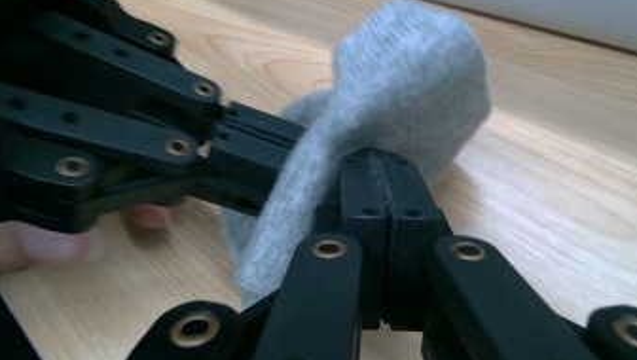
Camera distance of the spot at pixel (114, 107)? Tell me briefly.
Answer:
Estimated at 10.7 cm.
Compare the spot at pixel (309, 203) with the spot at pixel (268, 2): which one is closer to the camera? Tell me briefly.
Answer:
the spot at pixel (309, 203)
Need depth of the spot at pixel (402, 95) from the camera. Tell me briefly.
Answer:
I'd say 8.3 cm.
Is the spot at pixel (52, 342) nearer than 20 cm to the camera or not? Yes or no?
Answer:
yes
